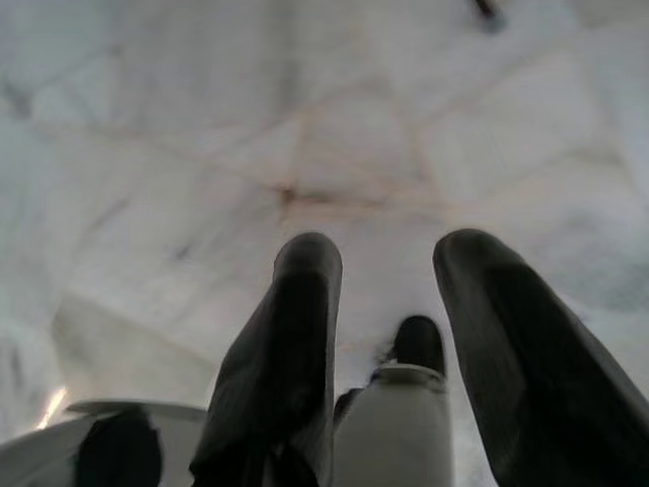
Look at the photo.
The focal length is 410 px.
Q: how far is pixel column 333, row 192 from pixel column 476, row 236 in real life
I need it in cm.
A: 57.1
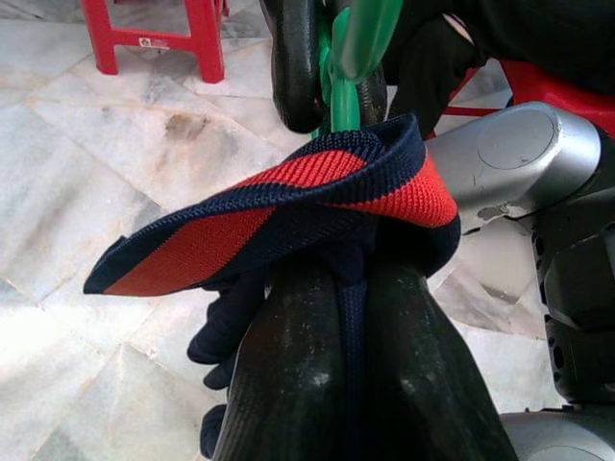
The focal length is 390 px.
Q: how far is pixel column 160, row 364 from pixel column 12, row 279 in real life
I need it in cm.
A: 36.0
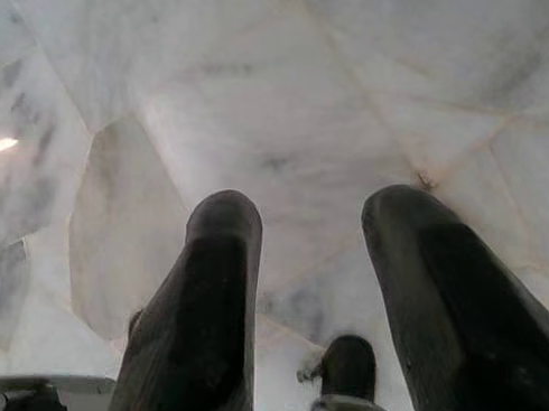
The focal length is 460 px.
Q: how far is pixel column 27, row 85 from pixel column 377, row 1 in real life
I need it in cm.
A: 61.6
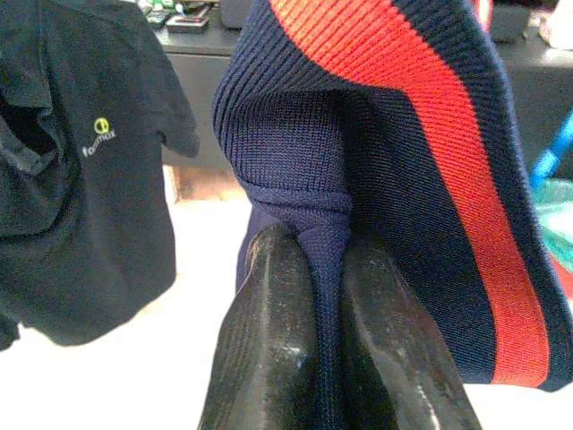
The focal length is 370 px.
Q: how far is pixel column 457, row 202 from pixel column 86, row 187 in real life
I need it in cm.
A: 56.9
